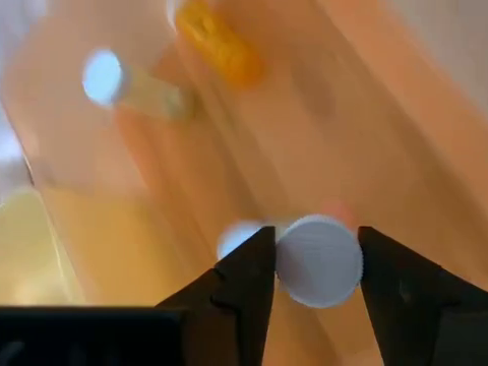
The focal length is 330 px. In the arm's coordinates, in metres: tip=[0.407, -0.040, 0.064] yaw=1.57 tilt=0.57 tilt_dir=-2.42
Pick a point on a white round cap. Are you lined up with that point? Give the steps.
White round cap: at (317, 245)
Going straight down, the gripper lands at: (322, 242)
Error right in the image ≈ 0.004 m
Error up in the image ≈ 0.001 m
Image right, in the arm's axes = (cos(yaw), sin(yaw)) = (cos(1.57), sin(1.57)) = (0.001, 1.000)
Image up, in the arm's axes = (-sin(yaw), cos(yaw)) = (-1.000, 0.001)
Move = error right × image right + error up × image up = 0.004 × (0.001, 1.000) + 0.001 × (-1.000, 0.001) = (-0.001, 0.004) m
Goal = tip + move = (0.407, -0.040) + (-0.001, 0.004) = (0.406, -0.036) m
Distance to move = √((-0.001)² + 0.004²) = 0.004 m
Lined up (within 0.02 m)? 0.004 < 0.02, so yes
